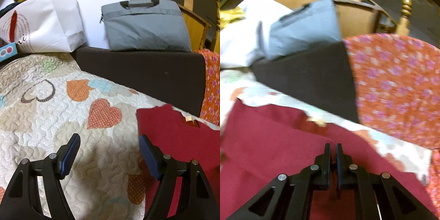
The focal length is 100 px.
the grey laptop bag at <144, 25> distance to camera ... 283 mm
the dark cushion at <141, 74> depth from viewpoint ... 368 mm
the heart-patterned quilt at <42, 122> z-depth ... 192 mm
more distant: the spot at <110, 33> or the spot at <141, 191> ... the spot at <110, 33>
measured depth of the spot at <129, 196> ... 132 mm
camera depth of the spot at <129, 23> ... 293 mm
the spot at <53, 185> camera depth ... 43 mm
